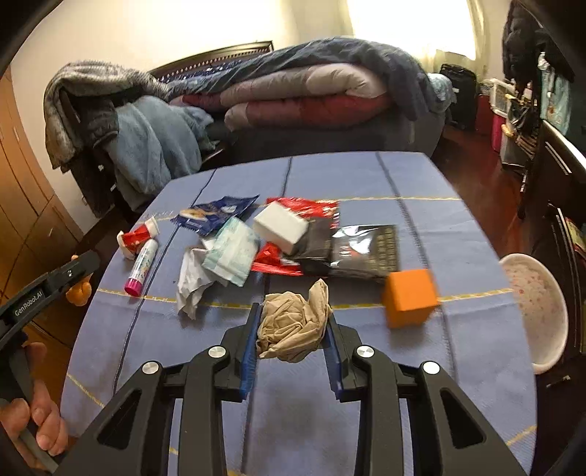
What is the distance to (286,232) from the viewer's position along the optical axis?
0.221m

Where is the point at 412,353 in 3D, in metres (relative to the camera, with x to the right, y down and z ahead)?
(0.100, 0.083, 0.148)

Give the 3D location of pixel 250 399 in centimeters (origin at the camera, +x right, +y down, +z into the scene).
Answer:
(-3.1, 11.8, 15.0)

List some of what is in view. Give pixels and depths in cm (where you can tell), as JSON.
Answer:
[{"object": "orange cube", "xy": [410, 298], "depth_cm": 14.7}, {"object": "pink-capped tube", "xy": [141, 267], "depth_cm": 25.5}, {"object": "speckled bowl", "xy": [538, 308]}, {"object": "black packet", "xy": [363, 249], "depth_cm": 19.4}, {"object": "red wrapper", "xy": [311, 209], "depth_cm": 25.8}, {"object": "crumpled white paper", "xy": [194, 282], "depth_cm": 19.5}]

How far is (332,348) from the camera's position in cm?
8.2

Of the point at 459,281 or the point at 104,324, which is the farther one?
the point at 104,324

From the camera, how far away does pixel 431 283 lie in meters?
0.151

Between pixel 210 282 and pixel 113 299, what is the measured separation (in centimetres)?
18.4

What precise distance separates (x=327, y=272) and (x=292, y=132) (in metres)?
0.514

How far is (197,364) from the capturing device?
66mm

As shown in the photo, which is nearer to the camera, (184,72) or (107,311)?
(107,311)

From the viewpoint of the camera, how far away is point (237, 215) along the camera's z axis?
29.6 cm

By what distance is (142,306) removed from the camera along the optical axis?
23.2cm

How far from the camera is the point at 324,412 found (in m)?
0.134

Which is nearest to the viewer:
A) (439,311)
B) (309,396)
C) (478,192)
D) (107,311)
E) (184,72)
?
(309,396)

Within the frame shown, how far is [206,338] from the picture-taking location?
0.193m

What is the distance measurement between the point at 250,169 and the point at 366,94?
29.1 cm

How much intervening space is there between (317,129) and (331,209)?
0.366m
